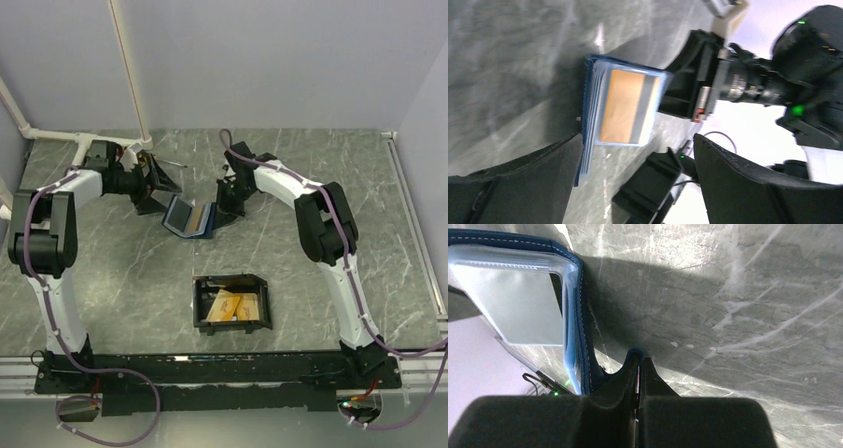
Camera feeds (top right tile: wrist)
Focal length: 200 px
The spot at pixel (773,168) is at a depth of 45 cm.
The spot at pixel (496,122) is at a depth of 14 cm.
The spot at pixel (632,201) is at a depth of 35 cm.
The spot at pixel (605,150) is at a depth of 27 cm.
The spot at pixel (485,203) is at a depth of 6 cm.
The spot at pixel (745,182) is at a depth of 7 cm.
